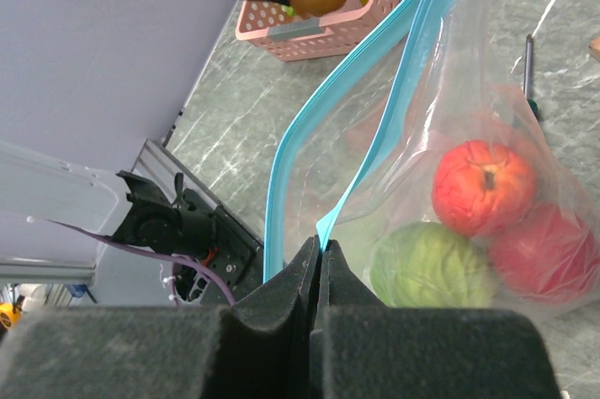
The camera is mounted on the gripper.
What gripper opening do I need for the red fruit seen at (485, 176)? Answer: 6.4cm
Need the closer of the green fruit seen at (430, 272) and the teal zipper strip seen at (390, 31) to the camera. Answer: The teal zipper strip
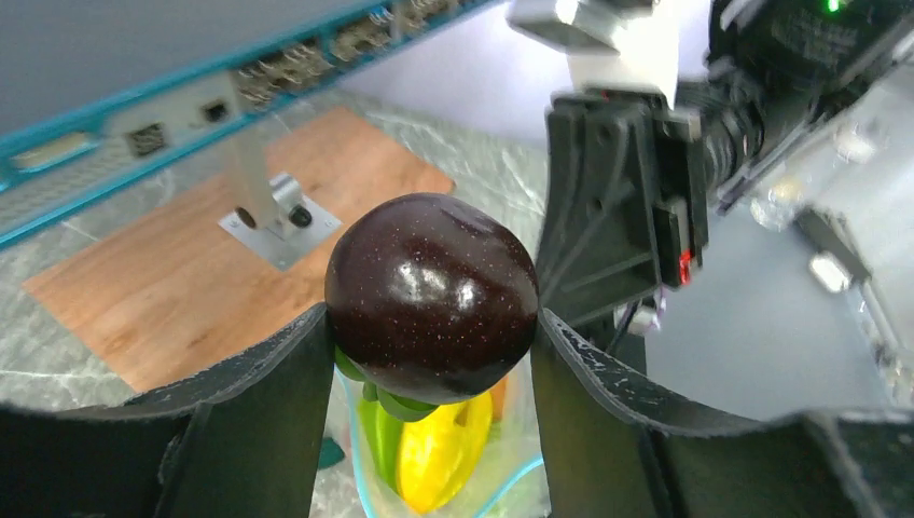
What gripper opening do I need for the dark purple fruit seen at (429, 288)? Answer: 5.6cm
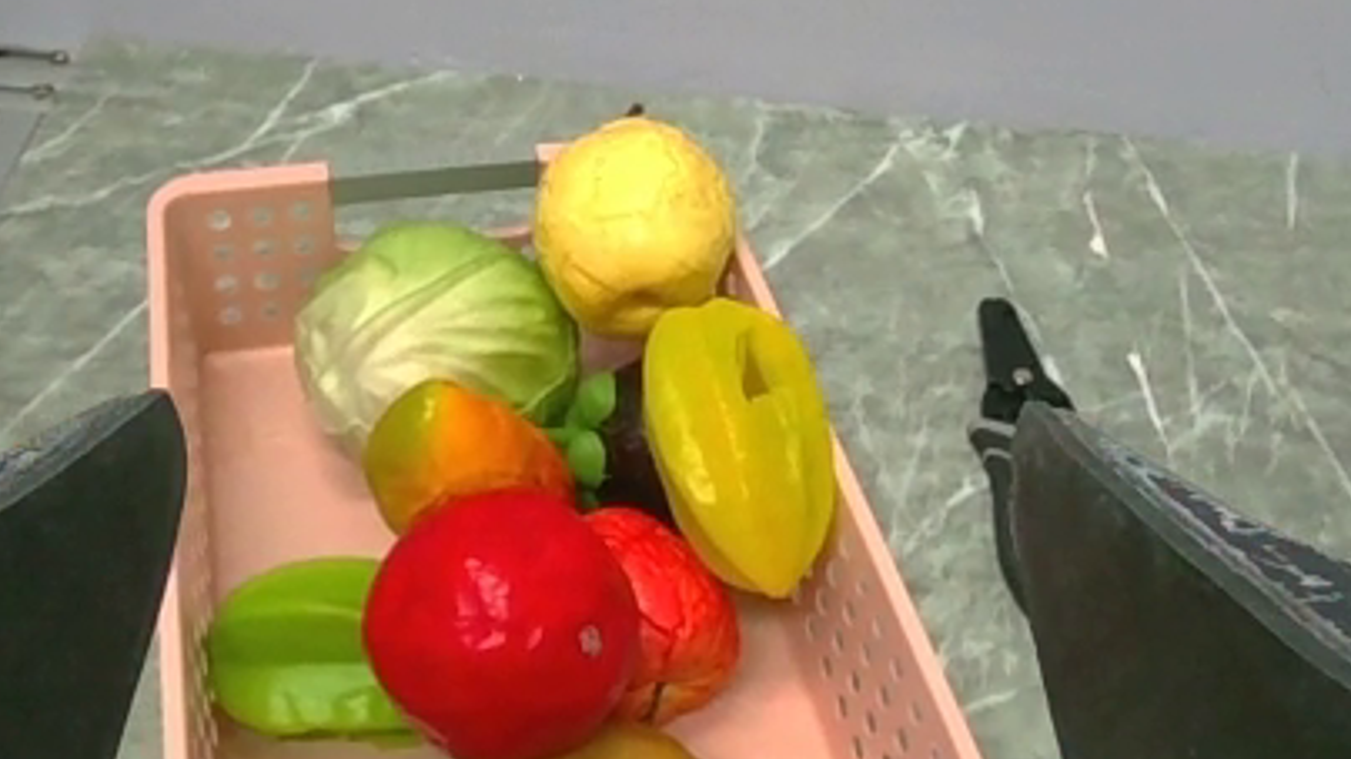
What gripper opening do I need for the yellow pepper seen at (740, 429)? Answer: 5.5cm
